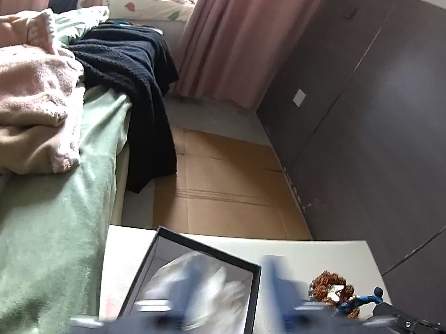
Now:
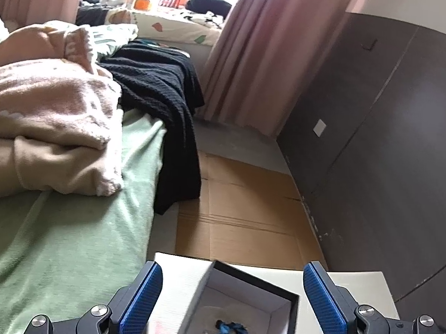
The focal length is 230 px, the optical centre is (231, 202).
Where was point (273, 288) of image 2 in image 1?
[232, 258]
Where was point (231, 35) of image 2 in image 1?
[205, 10]
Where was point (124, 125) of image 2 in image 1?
[86, 102]
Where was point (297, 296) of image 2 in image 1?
[259, 267]
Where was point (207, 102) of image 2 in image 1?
[183, 78]
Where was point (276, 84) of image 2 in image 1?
[253, 55]
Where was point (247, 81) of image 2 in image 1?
[223, 54]
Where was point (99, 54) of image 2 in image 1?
[68, 37]
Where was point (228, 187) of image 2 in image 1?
[206, 161]
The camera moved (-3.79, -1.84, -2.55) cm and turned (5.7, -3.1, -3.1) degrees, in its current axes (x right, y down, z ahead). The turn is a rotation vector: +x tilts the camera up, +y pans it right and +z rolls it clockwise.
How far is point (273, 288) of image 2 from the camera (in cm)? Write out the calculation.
In image 1: (232, 258)
Lens distortion: too large to triangulate
Depth: about 23.0 cm
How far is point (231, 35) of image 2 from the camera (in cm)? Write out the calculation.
In image 1: (205, 10)
Lens distortion: too large to triangulate
Depth: about 108.1 cm
